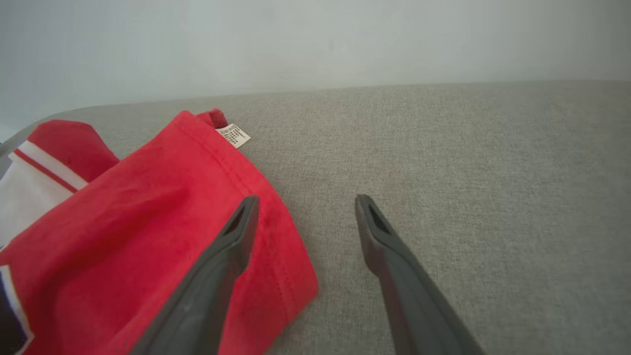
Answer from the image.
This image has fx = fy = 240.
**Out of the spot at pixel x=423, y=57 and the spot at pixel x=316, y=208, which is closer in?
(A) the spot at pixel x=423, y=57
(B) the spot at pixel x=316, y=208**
(B)

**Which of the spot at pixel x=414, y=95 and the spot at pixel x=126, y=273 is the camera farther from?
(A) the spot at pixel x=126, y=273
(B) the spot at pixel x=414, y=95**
(B)

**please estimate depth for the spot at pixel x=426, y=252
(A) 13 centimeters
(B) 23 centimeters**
(A)

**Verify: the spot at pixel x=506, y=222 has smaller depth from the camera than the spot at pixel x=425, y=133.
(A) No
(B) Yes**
(B)

